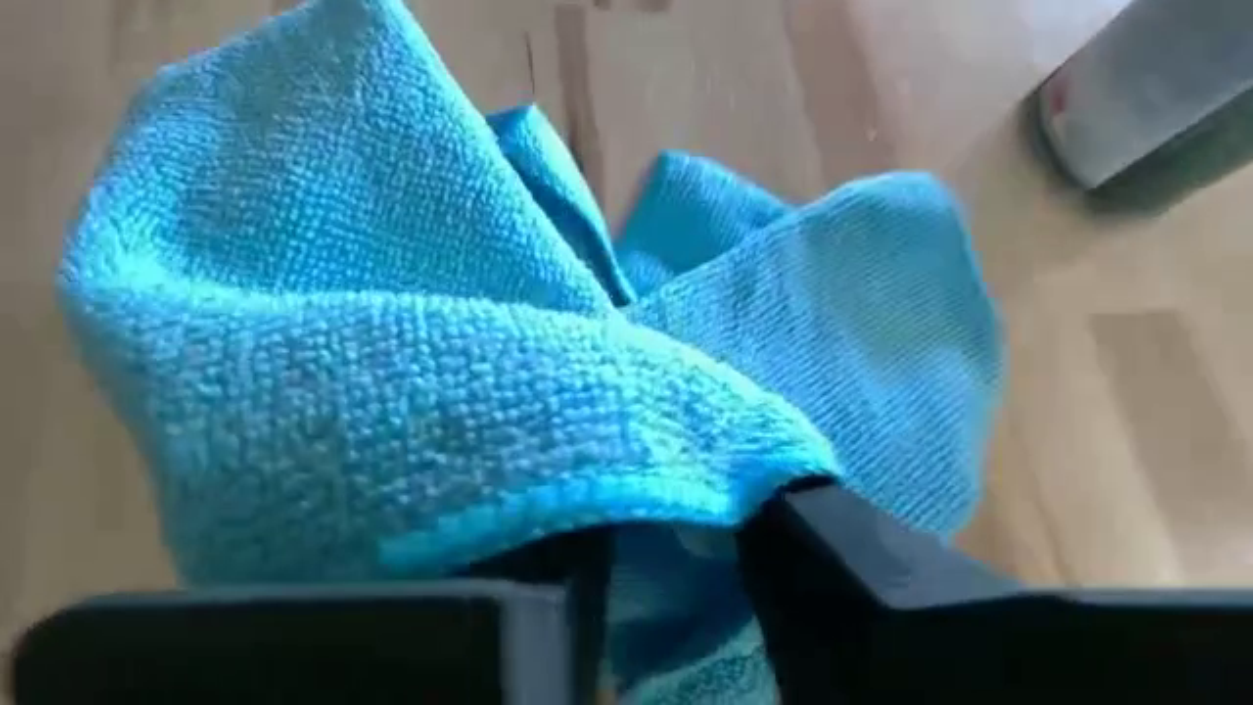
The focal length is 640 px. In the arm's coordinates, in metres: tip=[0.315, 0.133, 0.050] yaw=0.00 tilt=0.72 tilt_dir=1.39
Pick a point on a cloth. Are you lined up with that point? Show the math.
Cloth: pixel (656, 488)
Where the gripper would land if it went straight down: (688, 463)
Error right in the image ~ -0.012 m
Error up in the image ~ -0.009 m
Image right, in the arm's axes = (cos(yaw), sin(yaw)) = (cos(0.00), sin(0.00)) = (1.000, 0.000)
Image up, in the arm's axes = (-sin(yaw), cos(yaw)) = (0.000, 1.000)
Move = error right * image right + error up * image up = -0.012 * (1.000, 0.000) + (-0.009) * (0.000, 1.000) = (-0.012, -0.009) m
Goal = tip + move = (0.315, 0.133) + (-0.012, -0.009) = (0.303, 0.124) m
Length of the move = sqrt((-0.012)**2 + (-0.009)**2) = 0.015 m
Lined up (within 0.02 m)? 0.015 < 0.02, so yes
